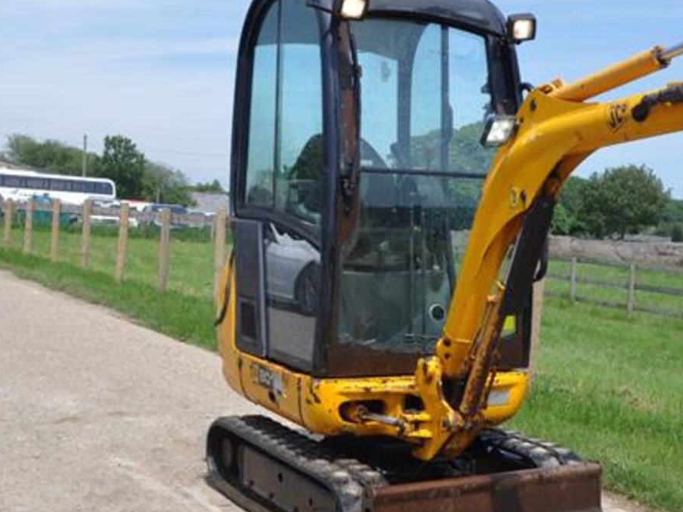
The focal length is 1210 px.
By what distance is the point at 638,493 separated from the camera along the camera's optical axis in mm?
7198

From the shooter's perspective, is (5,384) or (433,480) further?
(5,384)

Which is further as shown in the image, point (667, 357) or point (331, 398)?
point (667, 357)

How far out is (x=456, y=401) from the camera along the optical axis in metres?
5.93

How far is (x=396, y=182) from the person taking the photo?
6.15m

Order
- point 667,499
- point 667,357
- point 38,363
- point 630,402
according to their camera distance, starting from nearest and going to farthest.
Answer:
point 667,499 < point 630,402 < point 38,363 < point 667,357

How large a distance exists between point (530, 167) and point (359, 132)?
39.3 inches

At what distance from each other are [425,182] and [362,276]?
59 cm

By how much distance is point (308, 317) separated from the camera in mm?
6247

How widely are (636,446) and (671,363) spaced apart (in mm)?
7027

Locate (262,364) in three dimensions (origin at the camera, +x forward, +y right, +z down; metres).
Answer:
(6.74, -0.43, 0.60)

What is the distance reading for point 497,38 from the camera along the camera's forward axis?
646 cm

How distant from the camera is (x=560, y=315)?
2101 centimetres

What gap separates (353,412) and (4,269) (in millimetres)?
18197

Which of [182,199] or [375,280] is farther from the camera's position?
[182,199]

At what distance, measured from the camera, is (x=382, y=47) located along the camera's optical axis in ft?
20.5

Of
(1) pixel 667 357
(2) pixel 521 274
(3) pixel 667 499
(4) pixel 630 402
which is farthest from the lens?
(1) pixel 667 357

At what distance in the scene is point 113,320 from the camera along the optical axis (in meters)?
15.5

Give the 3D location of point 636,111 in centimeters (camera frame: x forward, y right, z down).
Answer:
(472, 117, -58)

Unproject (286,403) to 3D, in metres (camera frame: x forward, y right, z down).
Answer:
(6.39, -0.28, 0.77)

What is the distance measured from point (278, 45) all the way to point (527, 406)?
4034mm

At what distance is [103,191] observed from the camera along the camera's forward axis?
189 ft

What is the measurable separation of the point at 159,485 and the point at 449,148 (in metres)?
2.82
